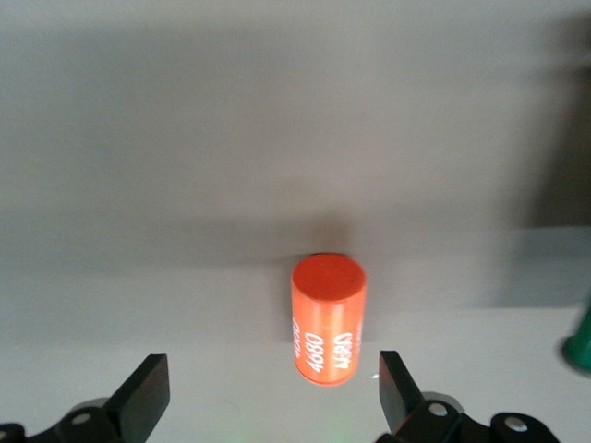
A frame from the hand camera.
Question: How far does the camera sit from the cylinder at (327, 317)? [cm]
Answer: 21.1 centimetres

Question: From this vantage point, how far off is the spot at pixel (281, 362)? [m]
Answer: 0.305 metres

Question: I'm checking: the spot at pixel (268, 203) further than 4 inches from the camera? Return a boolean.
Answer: true

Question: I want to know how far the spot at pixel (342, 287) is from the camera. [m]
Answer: 0.215 metres

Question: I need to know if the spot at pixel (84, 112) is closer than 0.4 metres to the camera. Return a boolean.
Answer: true

